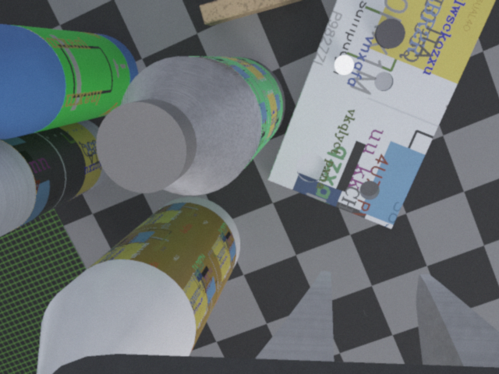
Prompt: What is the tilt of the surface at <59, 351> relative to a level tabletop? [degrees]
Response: 64

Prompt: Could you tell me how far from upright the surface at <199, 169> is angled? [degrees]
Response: 25

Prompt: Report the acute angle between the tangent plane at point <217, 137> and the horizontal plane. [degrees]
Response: 65

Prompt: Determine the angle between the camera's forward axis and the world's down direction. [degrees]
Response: 16

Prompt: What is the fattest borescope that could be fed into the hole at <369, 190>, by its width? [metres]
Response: 0.013

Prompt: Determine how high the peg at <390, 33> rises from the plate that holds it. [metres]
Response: 0.013

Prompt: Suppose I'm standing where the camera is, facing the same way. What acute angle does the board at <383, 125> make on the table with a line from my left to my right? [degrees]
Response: 70

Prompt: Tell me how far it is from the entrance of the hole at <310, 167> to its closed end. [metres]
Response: 0.003

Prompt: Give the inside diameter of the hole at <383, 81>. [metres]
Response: 0.012

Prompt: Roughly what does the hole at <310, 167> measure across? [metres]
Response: 0.019

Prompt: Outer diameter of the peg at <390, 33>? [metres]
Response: 0.017

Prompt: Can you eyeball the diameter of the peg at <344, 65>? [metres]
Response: 0.010

